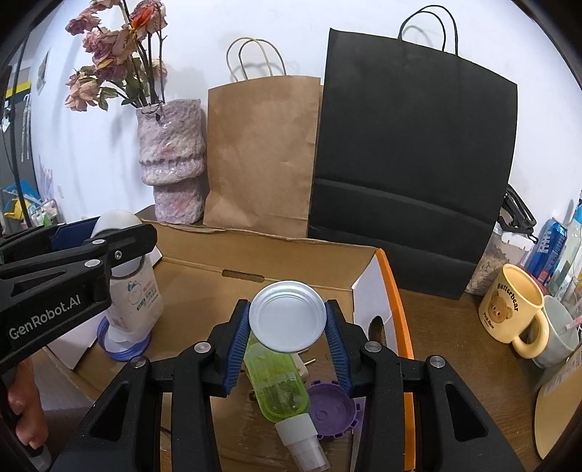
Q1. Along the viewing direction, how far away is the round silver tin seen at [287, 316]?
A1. The depth is 10.6 cm.

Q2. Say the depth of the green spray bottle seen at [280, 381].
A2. Maybe 11.6 cm.

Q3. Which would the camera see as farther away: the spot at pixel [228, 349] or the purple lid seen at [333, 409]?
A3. I'd go with the purple lid seen at [333, 409].

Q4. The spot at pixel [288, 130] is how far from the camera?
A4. 27.7 cm from the camera.

